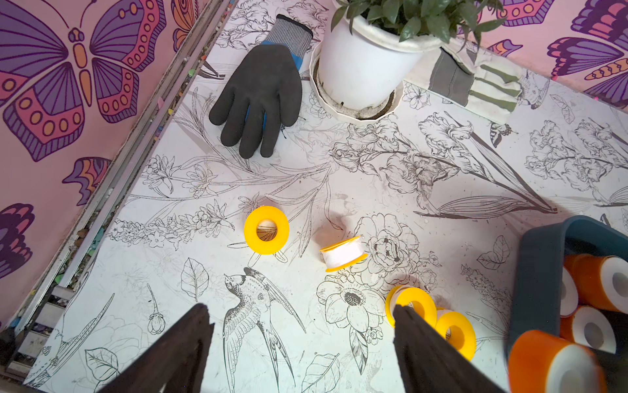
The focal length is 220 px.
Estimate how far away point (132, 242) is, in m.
0.284
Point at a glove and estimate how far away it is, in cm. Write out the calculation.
Pixel: (258, 102)
Edge pixels: (238, 67), (299, 108)
Size in the image = √((299 - 238)² + (108 - 67)²) = 73 px
Actual size ≈ 11.1 cm
Depth = focal length × actual size / size in the image = 220 × 11.1 / 73 = 33.5 cm
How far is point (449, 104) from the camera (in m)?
0.409
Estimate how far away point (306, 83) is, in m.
0.380
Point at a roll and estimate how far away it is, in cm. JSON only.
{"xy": [550, 364], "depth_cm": 17.0}
